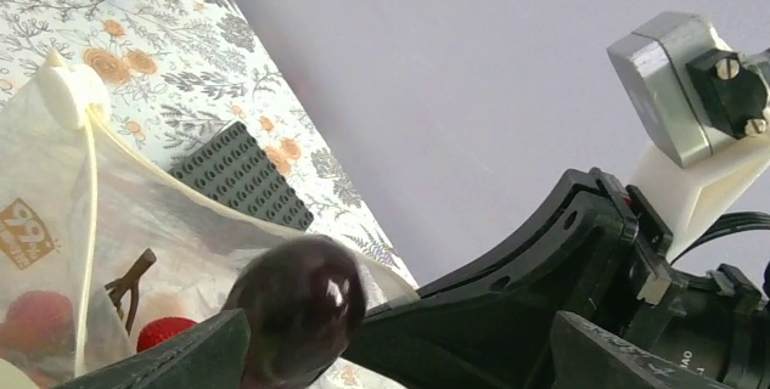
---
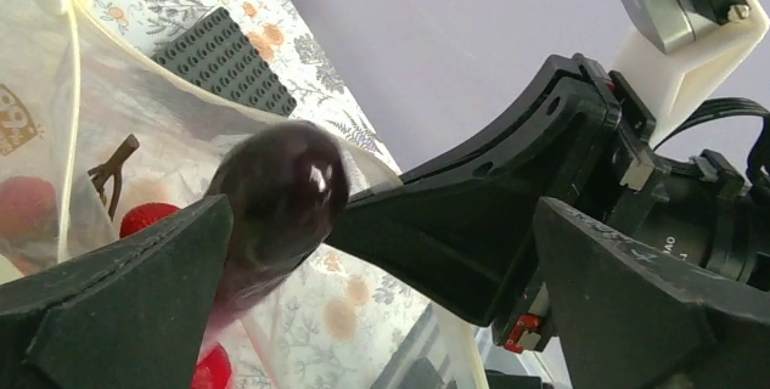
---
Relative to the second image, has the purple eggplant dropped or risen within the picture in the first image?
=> dropped
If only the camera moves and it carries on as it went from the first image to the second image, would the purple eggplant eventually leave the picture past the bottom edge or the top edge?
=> the top edge
